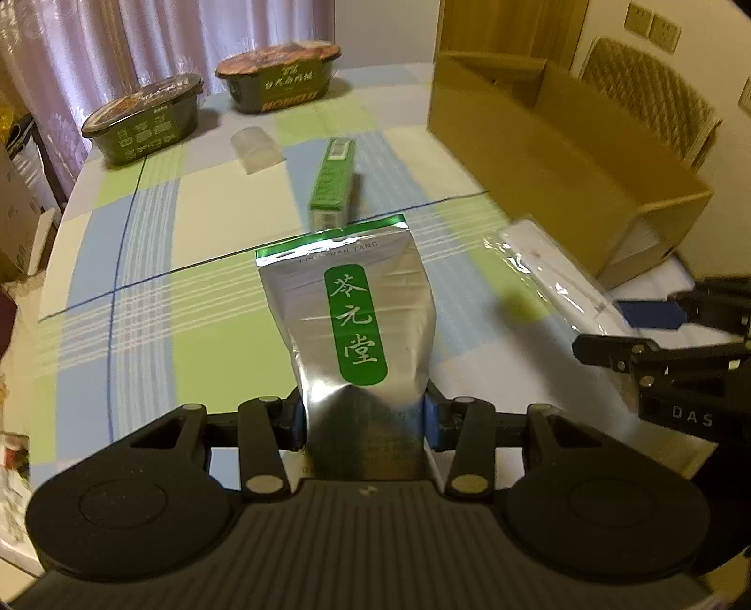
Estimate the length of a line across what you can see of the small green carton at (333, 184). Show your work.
Physical size ≈ 3.4 cm
Endpoints: (315, 182), (351, 187)
Size in the image = √((351 − 315)² + (187 − 182)²) = 36 px
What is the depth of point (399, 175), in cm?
40.4
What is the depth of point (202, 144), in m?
0.450
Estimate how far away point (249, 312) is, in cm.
29.4
